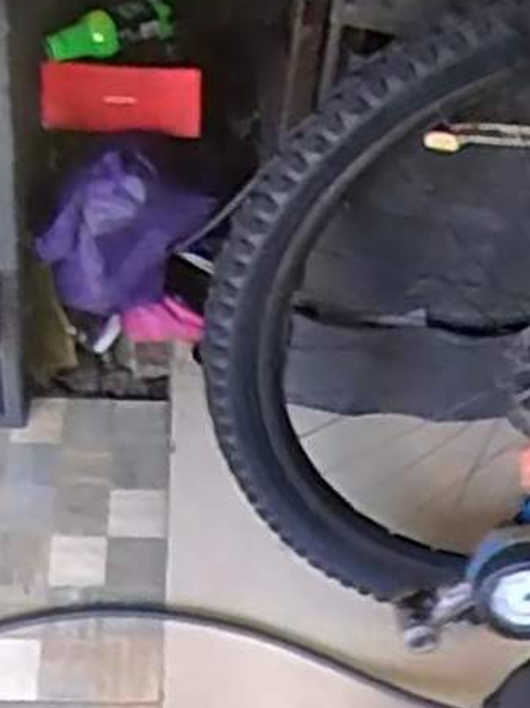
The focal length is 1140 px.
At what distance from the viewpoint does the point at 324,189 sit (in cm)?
99.9

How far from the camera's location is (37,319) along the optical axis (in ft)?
4.558

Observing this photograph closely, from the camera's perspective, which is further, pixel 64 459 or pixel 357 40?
pixel 64 459

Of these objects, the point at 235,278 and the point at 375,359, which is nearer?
the point at 235,278

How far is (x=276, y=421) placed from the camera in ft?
3.764

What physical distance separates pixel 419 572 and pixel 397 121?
524 mm

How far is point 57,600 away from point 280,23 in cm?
78.3

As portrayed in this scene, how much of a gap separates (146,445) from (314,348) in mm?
266

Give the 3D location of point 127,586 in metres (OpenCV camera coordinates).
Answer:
(-0.159, 0.267, 1.314)

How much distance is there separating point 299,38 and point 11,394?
0.614m

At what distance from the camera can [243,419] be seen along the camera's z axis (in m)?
1.132

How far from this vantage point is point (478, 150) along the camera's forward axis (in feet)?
3.481

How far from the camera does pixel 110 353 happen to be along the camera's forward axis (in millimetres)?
1507

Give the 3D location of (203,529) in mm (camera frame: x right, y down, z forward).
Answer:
(-74, 210, 1368)

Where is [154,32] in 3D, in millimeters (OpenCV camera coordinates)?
(-139, -403, 1410)

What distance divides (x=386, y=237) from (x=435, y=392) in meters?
0.168

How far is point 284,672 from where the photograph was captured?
1251 millimetres

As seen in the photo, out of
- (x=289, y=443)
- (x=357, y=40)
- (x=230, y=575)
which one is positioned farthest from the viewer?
(x=230, y=575)

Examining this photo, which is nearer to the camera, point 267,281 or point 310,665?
point 267,281

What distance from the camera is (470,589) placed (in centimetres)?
71.4

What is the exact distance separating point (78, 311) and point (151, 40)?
0.353 metres

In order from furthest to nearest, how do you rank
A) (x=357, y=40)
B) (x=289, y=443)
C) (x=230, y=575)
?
1. (x=230, y=575)
2. (x=289, y=443)
3. (x=357, y=40)

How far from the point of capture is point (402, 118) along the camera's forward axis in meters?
0.956
